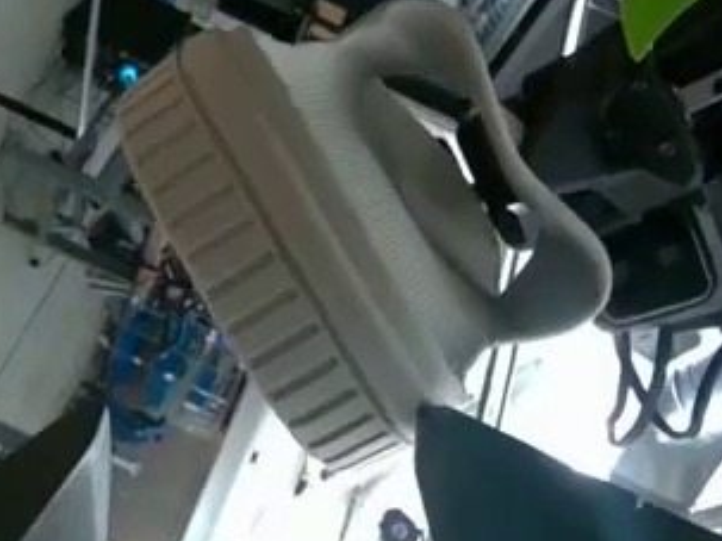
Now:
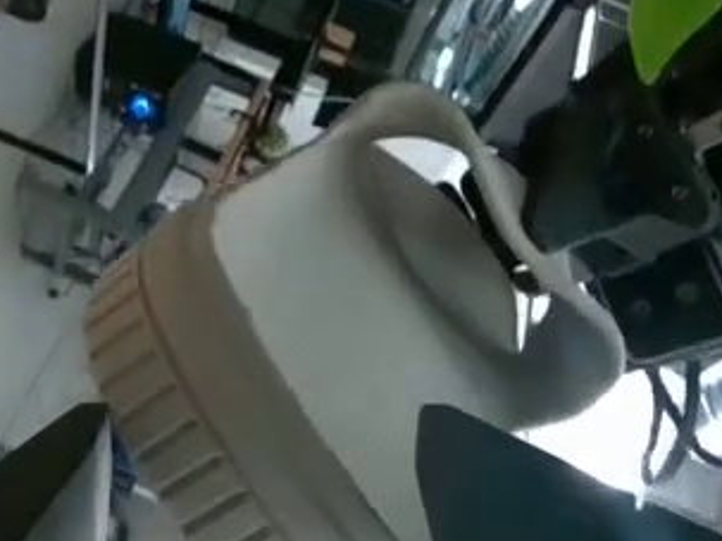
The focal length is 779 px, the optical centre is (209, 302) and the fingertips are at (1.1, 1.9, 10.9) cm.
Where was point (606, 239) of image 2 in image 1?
[596, 191]
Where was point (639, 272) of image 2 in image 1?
[623, 233]
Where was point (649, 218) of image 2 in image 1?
[637, 172]
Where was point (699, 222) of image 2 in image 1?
[685, 181]
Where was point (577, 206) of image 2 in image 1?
[570, 154]
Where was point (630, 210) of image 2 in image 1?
[620, 164]
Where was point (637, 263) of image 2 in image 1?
[622, 221]
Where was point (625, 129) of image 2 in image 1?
[620, 86]
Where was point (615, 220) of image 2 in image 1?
[607, 170]
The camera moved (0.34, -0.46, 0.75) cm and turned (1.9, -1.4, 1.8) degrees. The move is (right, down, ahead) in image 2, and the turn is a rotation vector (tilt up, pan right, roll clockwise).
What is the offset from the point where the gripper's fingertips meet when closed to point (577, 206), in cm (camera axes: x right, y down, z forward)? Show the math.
Match in image 1: (570, 154)
Lens distortion: too large to triangulate
Depth: about 25.7 cm
Right of the camera: about 12.3 cm
Down from the camera: about -3.2 cm
Offset = (right, down, depth) - fingertips = (12.3, -3.2, 25.7) - (1.1, 1.9, 10.9) = (11.2, -5.1, 14.8) cm
Between the fingers? no
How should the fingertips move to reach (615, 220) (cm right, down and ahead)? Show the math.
Match in image 1: (607, 170)
Lens distortion: too large to triangulate
Depth: about 26.5 cm
Right of the camera: about 14.0 cm
Down from the camera: about -2.8 cm
Offset = (right, down, depth) - fingertips = (14.0, -2.8, 26.5) - (1.1, 1.9, 10.9) = (12.9, -4.7, 15.6) cm
Between the fingers? no
